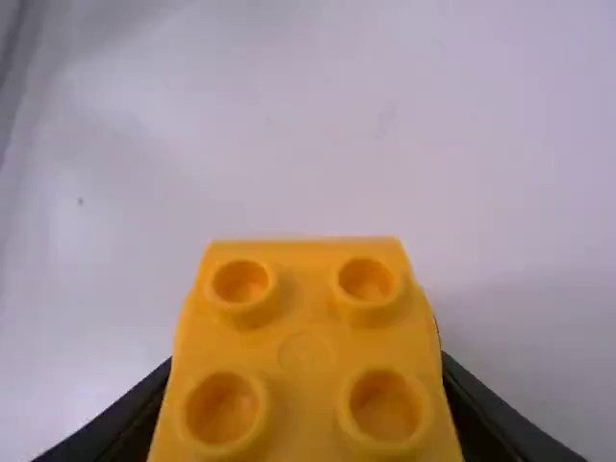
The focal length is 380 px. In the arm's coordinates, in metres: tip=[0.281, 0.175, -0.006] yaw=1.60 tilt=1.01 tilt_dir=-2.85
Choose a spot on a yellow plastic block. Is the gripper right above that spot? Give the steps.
Yellow plastic block: pixel (307, 346)
Where the gripper would land: (311, 373)
Gap right in the image ≈ 0.012 m
Gap up in the image ≈ -0.001 m
Image right, in the arm's axes = (cos(yaw), sin(yaw)) = (cos(1.60), sin(1.60)) = (-0.029, 1.000)
Image up, in the arm's axes = (-sin(yaw), cos(yaw)) = (-1.000, -0.029)
Move = gap right × image right + gap up × image up = 0.012 × (-0.029, 1.000) + (-0.001) × (-1.000, -0.029) = (0.001, 0.012) m
New position = tip + move = (0.281, 0.175) + (0.001, 0.012) = (0.282, 0.187) m
Length of the move = √(0.001² + 0.012²) = 0.012 m
Lined up (within 0.02 m)? 0.012 < 0.02, so yes
